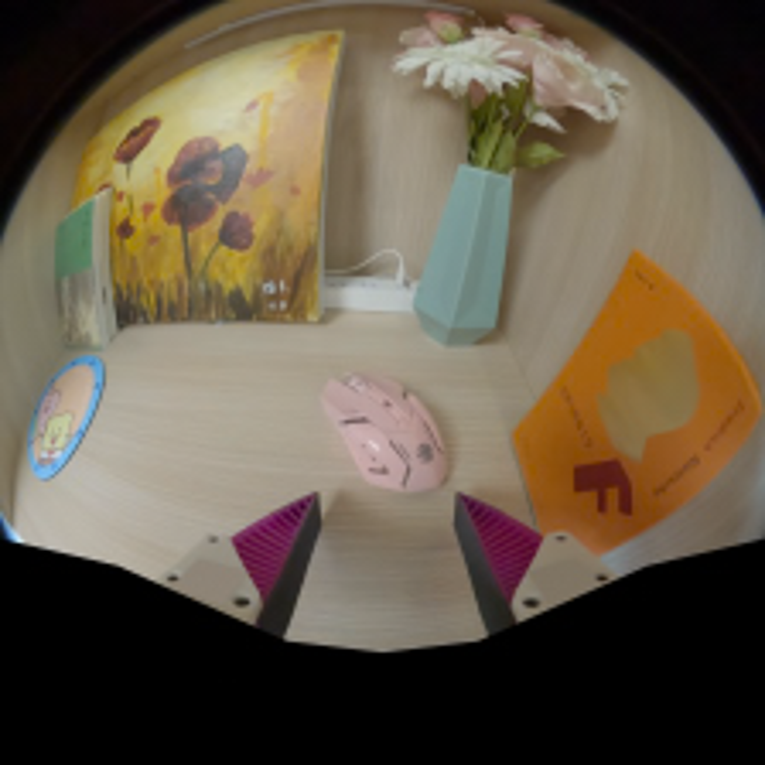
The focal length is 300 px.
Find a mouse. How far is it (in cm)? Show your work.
Position in the image: (387, 432)
Endpoints: (353, 452), (427, 410)
Size in pixels = sqrt((427 - 353)^2 + (452 - 410)^2) = 85 px
Actual size ≈ 6.3 cm
Depth = focal length * actual size / size in pixels = 300 * 6.3 / 85 = 22.2 cm
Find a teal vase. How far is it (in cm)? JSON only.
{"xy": [469, 247], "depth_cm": 24.4}
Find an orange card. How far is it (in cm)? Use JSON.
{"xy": [633, 404], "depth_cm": 12.1}
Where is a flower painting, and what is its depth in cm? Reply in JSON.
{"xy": [213, 189], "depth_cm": 23.5}
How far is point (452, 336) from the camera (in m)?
0.313
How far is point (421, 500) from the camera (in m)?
0.205
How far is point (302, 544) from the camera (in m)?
0.115
